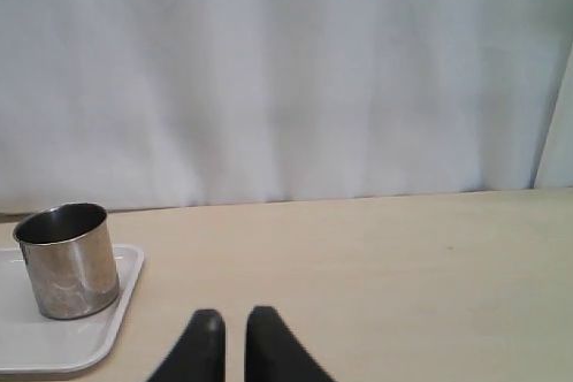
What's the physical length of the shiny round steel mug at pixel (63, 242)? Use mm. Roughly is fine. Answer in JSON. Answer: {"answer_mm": 109}
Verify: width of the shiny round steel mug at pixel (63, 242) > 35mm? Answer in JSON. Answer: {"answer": true}
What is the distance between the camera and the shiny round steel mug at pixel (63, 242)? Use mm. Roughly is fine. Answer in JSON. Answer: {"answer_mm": 484}
